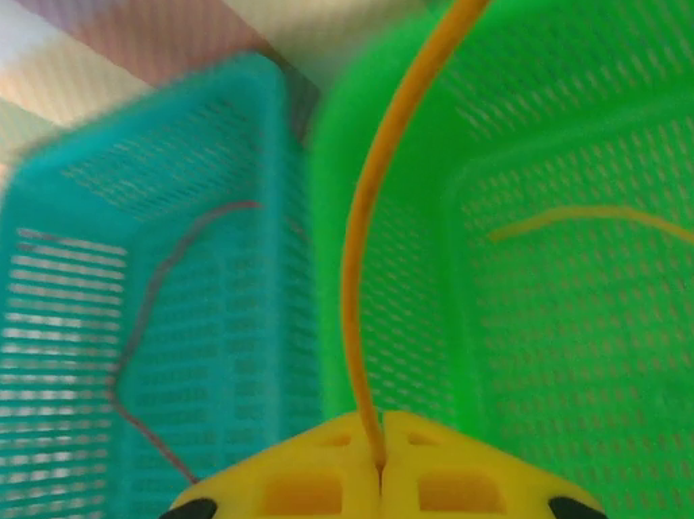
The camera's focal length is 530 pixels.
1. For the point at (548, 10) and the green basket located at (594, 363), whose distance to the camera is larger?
The green basket located at (594, 363) is more distant.
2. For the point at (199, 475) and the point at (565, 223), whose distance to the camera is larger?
The point at (199, 475) is more distant.
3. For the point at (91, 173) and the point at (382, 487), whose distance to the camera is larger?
The point at (91, 173) is more distant.
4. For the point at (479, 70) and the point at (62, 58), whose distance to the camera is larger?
The point at (62, 58) is more distant.
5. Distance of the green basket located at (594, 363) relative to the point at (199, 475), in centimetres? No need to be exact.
Roughly 27 centimetres in a straight line.
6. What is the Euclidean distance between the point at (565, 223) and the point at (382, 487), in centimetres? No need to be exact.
Roughly 25 centimetres in a straight line.
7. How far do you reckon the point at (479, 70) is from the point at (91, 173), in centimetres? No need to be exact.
Roughly 29 centimetres.
